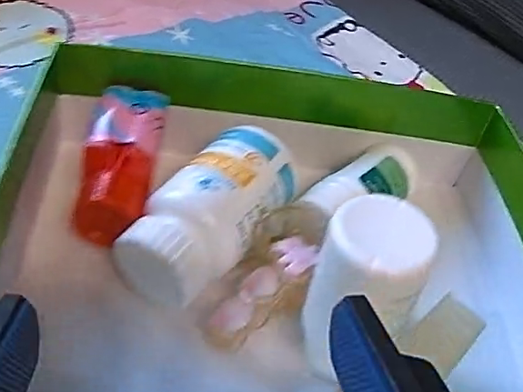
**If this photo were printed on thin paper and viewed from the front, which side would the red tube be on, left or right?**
left

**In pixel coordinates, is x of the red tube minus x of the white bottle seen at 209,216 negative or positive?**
negative

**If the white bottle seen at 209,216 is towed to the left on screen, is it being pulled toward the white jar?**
no

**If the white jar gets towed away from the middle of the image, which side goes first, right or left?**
right

